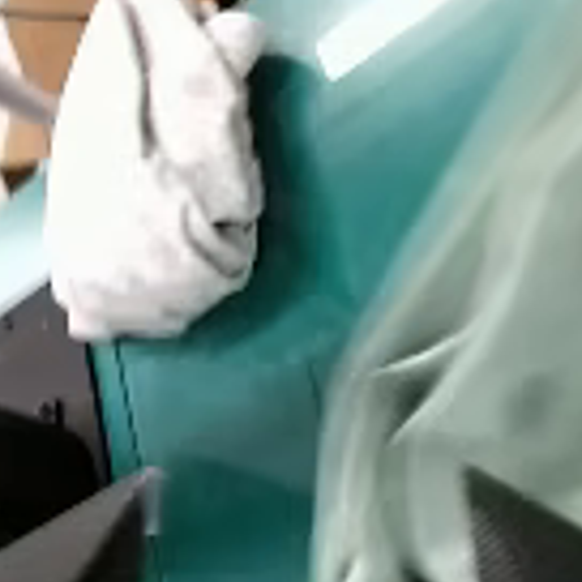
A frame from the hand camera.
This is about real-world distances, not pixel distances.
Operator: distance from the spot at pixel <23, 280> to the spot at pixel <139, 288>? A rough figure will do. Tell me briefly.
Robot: Roughly 20 centimetres in a straight line.
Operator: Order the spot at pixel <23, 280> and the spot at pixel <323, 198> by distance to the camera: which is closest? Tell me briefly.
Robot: It looks like the spot at pixel <323, 198> is nearer.
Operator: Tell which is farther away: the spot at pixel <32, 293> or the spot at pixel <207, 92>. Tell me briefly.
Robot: The spot at pixel <32, 293>.
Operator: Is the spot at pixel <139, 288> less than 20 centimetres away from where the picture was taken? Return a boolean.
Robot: false
